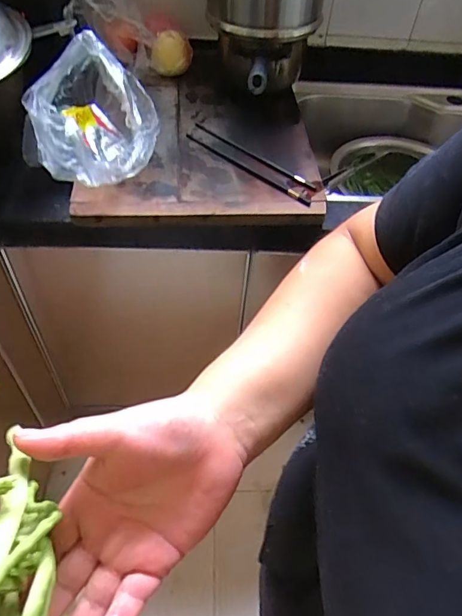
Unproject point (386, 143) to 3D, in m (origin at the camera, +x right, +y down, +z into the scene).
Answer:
(0.358, -0.381, 1.046)

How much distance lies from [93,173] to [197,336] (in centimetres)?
73.8

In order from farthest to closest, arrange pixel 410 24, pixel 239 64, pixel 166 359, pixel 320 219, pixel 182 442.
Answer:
pixel 166 359
pixel 410 24
pixel 239 64
pixel 320 219
pixel 182 442

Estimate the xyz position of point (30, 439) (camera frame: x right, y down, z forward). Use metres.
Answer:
(-0.103, 0.067, 0.247)

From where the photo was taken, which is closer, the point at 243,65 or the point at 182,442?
the point at 182,442

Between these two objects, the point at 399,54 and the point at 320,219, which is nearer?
the point at 320,219

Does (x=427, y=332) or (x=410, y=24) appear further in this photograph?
(x=410, y=24)

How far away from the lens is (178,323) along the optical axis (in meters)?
1.303

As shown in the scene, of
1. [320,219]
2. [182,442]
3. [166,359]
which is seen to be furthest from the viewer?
[166,359]

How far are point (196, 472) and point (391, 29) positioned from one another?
3.714 feet

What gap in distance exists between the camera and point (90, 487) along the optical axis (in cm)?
26.5

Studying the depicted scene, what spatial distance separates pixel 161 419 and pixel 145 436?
1.3 cm

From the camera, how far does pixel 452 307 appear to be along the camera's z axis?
0.214 meters

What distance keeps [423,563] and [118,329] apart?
3.670 feet

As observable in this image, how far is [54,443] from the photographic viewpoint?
0.247 m

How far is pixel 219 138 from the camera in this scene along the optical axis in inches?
32.03

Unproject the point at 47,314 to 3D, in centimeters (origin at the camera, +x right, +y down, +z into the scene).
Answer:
(-44.4, 1.5, 114.0)

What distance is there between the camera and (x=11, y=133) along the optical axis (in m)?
0.670

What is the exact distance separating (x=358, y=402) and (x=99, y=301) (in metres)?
1.044

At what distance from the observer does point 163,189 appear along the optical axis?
722 millimetres

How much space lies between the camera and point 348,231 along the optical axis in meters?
0.388

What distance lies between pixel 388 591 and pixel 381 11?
115.3 centimetres

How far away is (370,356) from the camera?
24.9cm
